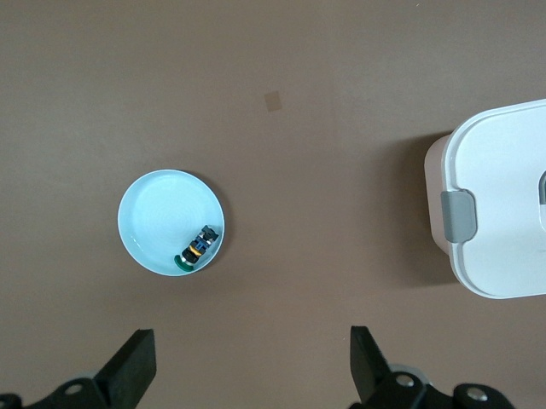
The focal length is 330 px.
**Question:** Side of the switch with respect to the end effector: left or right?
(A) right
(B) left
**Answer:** B

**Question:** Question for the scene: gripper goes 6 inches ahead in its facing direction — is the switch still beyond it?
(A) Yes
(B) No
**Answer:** A

